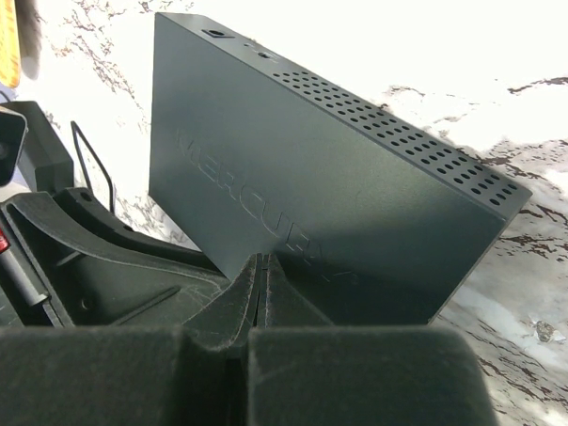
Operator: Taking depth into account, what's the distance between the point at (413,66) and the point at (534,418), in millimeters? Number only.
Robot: 121
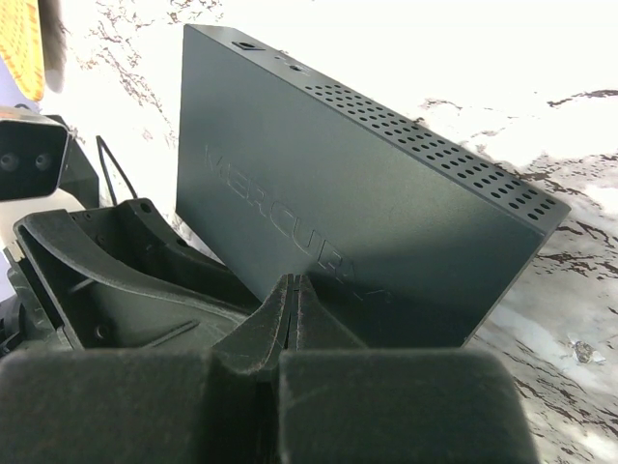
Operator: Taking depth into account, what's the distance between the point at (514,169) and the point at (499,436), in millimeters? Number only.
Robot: 97
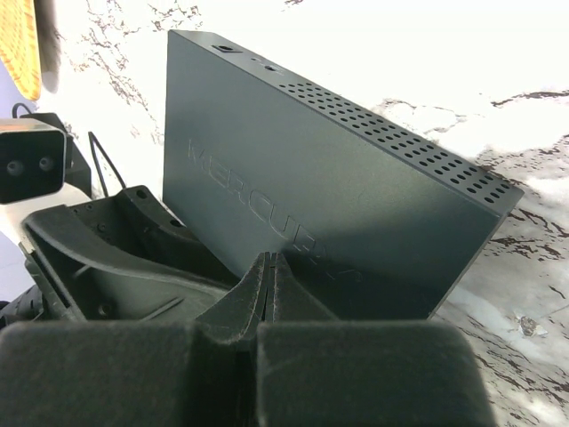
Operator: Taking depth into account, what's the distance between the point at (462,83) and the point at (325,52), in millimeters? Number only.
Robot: 54
